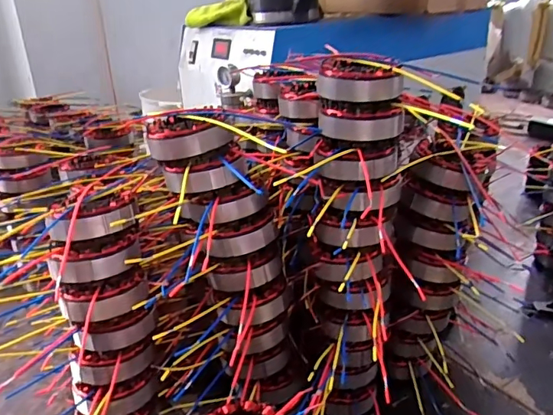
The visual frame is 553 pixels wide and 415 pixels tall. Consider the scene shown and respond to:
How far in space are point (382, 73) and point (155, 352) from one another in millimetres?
381

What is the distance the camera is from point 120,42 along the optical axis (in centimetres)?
209.6

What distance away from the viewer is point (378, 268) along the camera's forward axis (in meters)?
0.550

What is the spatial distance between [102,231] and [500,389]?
20.51 inches

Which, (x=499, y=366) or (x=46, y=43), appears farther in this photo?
(x=46, y=43)

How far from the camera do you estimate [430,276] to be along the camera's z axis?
0.591 meters

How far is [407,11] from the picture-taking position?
1.021 meters

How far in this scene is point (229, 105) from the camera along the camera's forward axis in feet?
3.125

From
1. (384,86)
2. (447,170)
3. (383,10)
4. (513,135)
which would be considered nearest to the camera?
(384,86)

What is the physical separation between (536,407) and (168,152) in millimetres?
528

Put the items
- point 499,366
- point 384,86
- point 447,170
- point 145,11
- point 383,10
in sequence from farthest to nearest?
1. point 145,11
2. point 383,10
3. point 499,366
4. point 447,170
5. point 384,86

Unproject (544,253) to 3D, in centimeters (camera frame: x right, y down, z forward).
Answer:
(48.6, 8.2, 87.6)

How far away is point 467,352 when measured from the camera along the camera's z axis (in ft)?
2.168

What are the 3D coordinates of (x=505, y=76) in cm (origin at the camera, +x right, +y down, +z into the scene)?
(109.1, -62.6, 231.1)

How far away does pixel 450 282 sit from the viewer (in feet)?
1.906

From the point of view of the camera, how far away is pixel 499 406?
0.592 metres

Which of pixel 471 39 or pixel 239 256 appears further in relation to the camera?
pixel 471 39

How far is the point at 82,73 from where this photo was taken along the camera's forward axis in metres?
1.820

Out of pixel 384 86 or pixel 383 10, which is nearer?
pixel 384 86

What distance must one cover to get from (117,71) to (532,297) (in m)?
1.891

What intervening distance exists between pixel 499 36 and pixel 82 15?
1.920m

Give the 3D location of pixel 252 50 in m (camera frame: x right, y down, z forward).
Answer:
(-0.047, -0.309, 0.961)

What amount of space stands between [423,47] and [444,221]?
2.631ft
